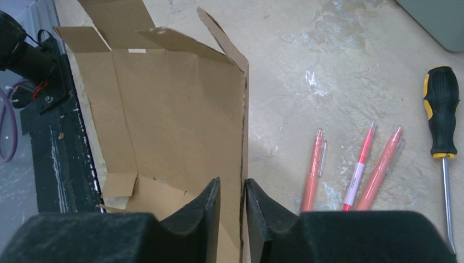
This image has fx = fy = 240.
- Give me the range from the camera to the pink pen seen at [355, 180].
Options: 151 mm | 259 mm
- 259 mm
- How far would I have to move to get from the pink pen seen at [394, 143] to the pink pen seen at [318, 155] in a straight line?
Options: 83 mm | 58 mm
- 83 mm
